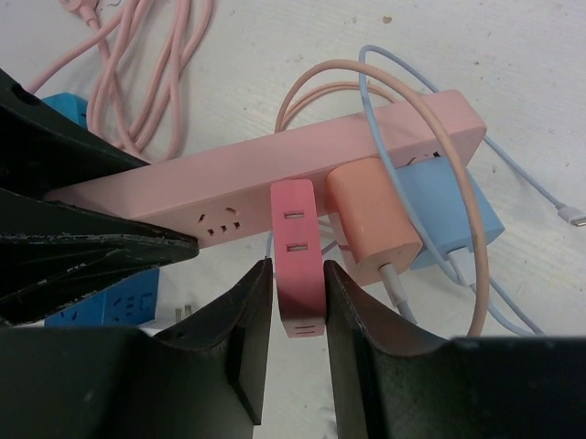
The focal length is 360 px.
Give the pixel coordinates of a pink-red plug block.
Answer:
(298, 247)

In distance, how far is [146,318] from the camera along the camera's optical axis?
1.014 ft

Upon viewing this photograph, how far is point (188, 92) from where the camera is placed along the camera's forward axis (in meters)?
0.31

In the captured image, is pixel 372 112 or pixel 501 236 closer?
pixel 372 112

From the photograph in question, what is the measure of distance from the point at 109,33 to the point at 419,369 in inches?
15.93

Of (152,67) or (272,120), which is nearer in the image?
(272,120)

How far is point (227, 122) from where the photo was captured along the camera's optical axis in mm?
299

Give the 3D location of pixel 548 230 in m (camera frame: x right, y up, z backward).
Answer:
(0.161, -0.004, -0.232)

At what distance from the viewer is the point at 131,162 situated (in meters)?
0.16

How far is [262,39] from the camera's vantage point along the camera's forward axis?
290 millimetres

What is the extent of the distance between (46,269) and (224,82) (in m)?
0.21

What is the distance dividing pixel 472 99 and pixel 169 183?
0.683 feet

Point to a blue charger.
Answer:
[453, 215]

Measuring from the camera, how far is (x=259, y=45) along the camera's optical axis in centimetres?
29.0

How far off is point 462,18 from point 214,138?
0.673 feet

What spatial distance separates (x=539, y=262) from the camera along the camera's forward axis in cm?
23.3

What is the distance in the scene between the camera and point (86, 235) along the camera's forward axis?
12.6 centimetres

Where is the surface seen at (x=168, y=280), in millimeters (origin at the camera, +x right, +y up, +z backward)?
(-116, -49, -317)

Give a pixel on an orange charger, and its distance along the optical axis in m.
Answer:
[371, 219], 0.138 m
